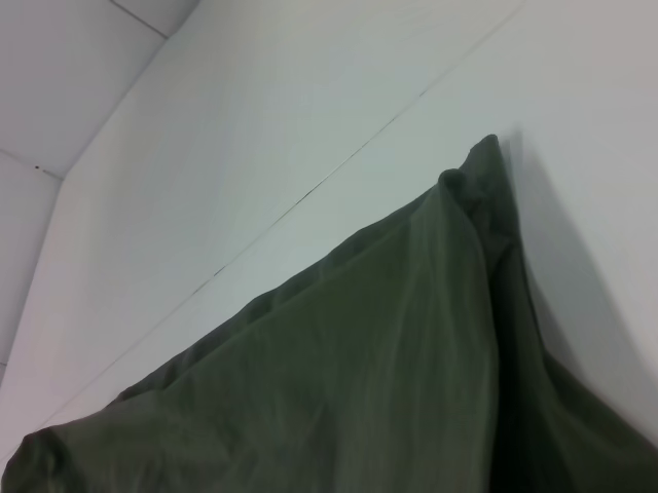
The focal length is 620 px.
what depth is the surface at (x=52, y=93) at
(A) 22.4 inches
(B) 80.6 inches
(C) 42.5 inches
C
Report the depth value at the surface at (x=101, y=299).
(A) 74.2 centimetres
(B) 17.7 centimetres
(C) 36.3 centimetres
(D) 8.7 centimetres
A
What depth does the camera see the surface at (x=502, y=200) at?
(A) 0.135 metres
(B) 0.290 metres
B
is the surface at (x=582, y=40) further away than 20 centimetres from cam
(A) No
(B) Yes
B
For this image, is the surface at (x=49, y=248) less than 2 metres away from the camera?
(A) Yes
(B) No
A
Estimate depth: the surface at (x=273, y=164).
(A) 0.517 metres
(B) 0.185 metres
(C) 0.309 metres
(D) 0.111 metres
A
